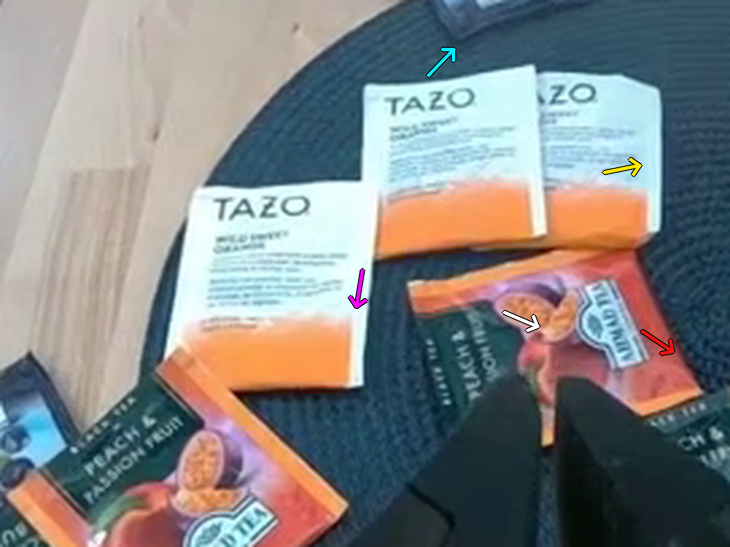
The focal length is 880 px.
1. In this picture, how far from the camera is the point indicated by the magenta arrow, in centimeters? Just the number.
28.5
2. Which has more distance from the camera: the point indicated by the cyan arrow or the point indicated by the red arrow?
point indicated by the cyan arrow
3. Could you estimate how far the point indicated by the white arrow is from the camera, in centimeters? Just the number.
27.0
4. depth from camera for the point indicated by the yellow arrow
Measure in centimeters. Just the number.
29.4
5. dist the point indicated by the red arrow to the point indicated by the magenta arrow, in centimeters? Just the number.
10.0
